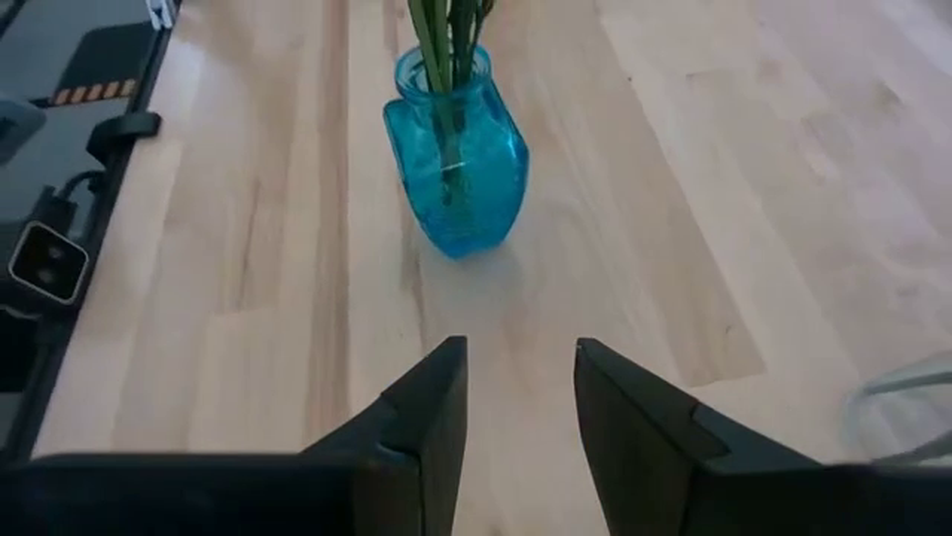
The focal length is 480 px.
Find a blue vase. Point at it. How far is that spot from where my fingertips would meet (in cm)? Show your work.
Where the fingertips would meet: at (522, 353), depth ≈ 10.9 cm
Blue vase: at (461, 151), depth ≈ 24.7 cm
Forward = object depth - fingertip depth = 24.7 - 10.9 = 13.8 cm
Right of the fingertips ≈ -1.8 cm
Down from the fingertips ≈ -8.0 cm
Distance = √(forward² + right² + down²) = √(13.8² + (-1.8)² + (-8.0)²) = 16.1 cm
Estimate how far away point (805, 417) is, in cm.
25.2
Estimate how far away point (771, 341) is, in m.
0.274
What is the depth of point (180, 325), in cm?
30.8
